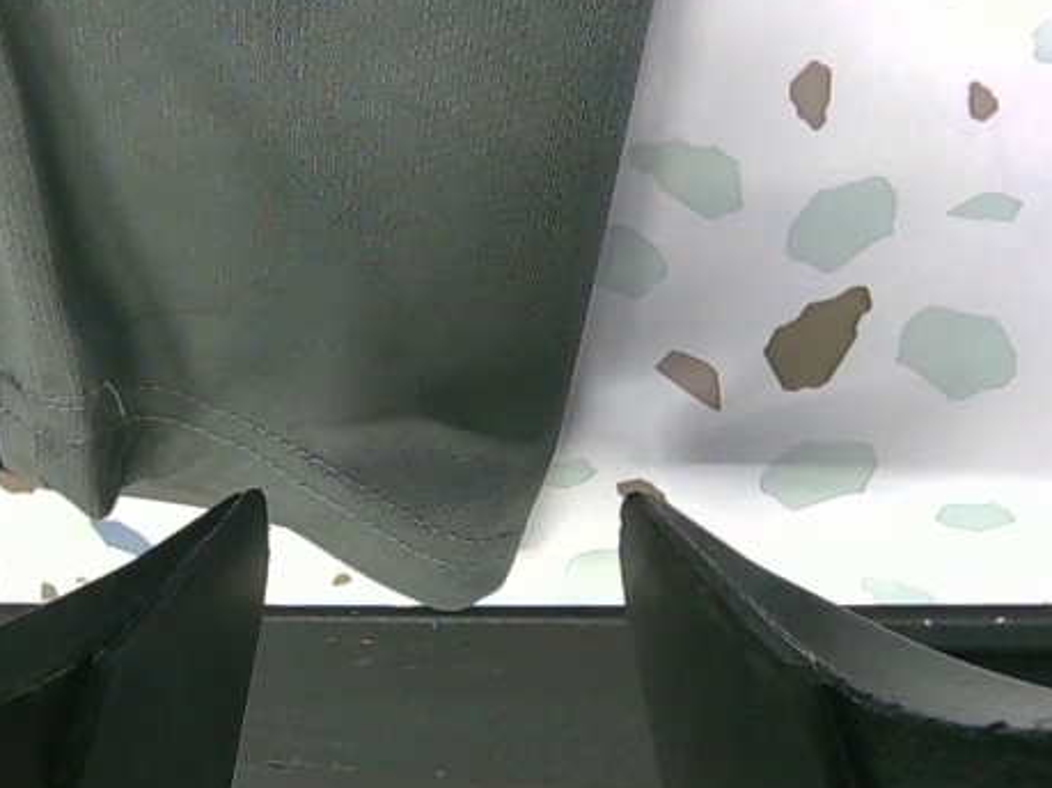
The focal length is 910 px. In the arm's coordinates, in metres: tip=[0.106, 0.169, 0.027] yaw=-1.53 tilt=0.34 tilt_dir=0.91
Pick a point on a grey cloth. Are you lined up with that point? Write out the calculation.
Grey cloth: pixel (154, 170)
Spot straight below the gripper: (461, 470)
Gap right in the picture ≈ -0.052 m
Gap up in the picture ≈ 0.049 m
Picture right, in the arm's axes = (cos(yaw), sin(yaw)) = (cos(-1.53), sin(-1.53)) = (0.041, -0.999)
Picture up, in the arm's axes = (-sin(yaw), cos(yaw)) = (0.999, 0.041)
Move = gap right × picture right + gap up × picture up = -0.052 × (0.041, -0.999) + 0.049 × (0.999, 0.041) = (0.047, 0.054) m
Goal = tip + move = (0.106, 0.169) + (0.047, 0.054) = (0.153, 0.223) m
Length of the move = √(0.047² + 0.054²) = 0.072 m
Lined up (within 0.02 m)? 0.072 ≥ 0.02, so no
